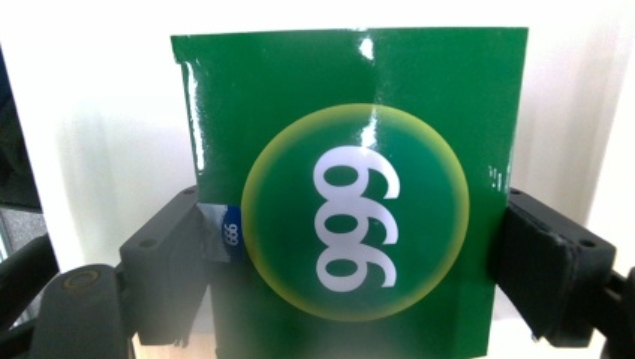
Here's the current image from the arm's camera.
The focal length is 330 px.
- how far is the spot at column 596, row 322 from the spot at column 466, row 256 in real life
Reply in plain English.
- The spot at column 596, row 322 lies at a distance from the spot at column 466, row 256 of about 2.6 centimeters.
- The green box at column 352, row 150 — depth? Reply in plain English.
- The estimated depth of the green box at column 352, row 150 from the camera is 7.3 centimeters.
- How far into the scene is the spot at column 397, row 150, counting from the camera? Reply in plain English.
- Measured from the camera, the spot at column 397, row 150 is 7.3 centimeters away.
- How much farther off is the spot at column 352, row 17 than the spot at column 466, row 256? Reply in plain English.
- Relative to the camera, the spot at column 352, row 17 is deeper than the spot at column 466, row 256 by 11.3 centimeters.
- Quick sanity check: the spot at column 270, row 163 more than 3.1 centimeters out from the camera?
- Yes.
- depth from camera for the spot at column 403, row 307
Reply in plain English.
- The spot at column 403, row 307 is at a depth of 8.2 centimeters.
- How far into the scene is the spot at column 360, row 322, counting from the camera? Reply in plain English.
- Along the camera's viewing axis, the spot at column 360, row 322 is 8.3 centimeters out.
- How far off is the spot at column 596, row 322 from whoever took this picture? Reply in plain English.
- From the lens, the spot at column 596, row 322 is about 6.4 centimeters away.
